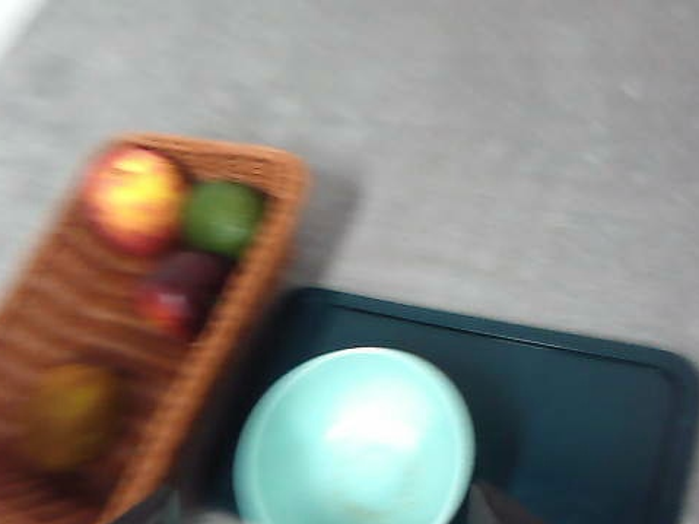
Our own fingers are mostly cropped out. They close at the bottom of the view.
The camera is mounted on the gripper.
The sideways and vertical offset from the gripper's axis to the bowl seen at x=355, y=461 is 2.0 cm right and 13.6 cm down.
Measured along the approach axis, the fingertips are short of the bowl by 24.1 cm.
